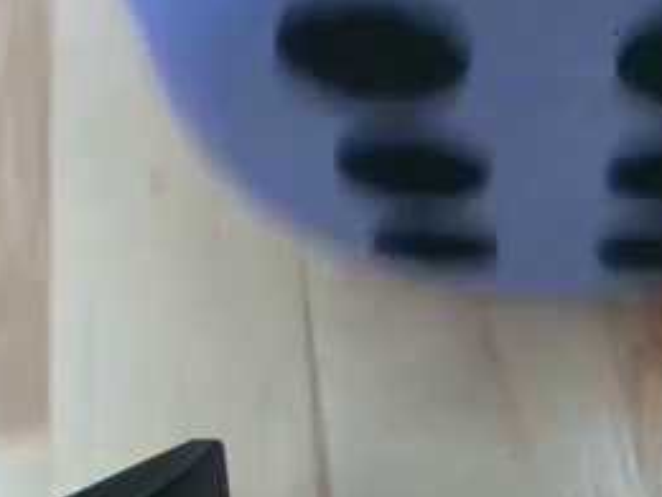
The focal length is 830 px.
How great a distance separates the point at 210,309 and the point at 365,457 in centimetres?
3.4

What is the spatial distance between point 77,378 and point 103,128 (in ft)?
0.14

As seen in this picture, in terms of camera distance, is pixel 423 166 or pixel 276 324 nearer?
pixel 423 166

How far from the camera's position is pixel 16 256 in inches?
5.59

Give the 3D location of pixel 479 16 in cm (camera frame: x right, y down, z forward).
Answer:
(1.2, -1.8, 6.4)

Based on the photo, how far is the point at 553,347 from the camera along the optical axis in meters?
0.11

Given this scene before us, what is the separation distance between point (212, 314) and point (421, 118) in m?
0.06

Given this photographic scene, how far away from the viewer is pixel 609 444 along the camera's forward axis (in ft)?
0.34

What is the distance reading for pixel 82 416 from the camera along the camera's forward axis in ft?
0.42

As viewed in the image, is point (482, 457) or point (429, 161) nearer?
point (429, 161)

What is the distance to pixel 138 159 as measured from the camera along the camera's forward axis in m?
0.14

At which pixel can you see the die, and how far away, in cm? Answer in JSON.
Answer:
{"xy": [571, 49], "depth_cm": 6.5}

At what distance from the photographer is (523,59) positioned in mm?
67

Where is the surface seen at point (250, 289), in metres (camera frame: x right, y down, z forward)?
(-0.011, 0.006, 0.127)

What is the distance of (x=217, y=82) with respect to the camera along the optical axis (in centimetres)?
7.6

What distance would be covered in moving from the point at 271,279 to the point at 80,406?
0.111ft

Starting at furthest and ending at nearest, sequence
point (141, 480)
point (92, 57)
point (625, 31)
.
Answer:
point (92, 57) → point (141, 480) → point (625, 31)

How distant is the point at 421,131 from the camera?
7.6cm
